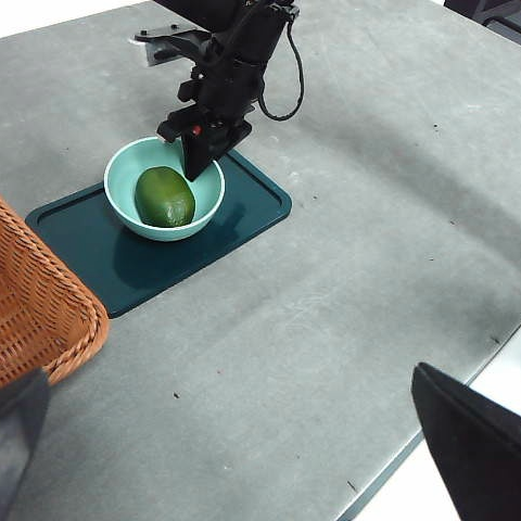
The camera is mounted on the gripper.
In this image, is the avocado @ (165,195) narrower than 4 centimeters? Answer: No.
